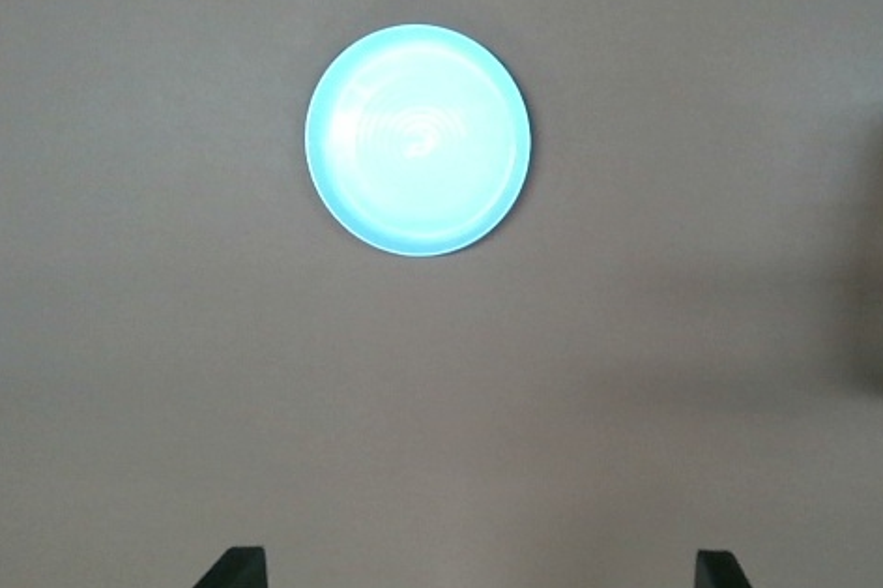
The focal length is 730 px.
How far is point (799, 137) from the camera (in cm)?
60.5
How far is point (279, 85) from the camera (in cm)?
60.4
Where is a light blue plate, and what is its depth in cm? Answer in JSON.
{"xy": [418, 141], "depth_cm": 60.3}
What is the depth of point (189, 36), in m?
0.598
